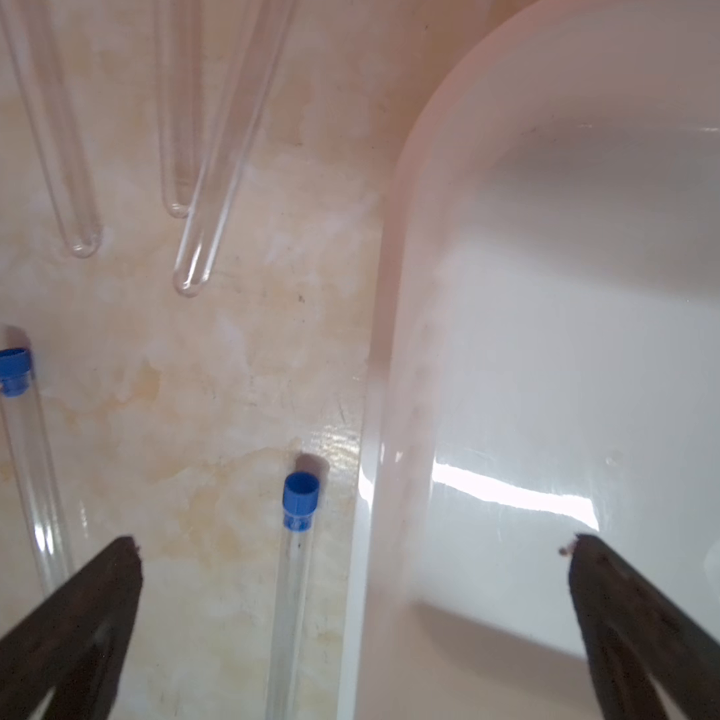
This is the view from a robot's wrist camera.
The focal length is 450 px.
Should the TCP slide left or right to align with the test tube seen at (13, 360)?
Left.
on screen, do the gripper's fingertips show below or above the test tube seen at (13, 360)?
Below.
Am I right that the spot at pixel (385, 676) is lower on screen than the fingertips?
Yes.
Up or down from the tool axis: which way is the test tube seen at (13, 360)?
Down.
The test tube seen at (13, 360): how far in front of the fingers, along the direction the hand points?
~4.6 inches.
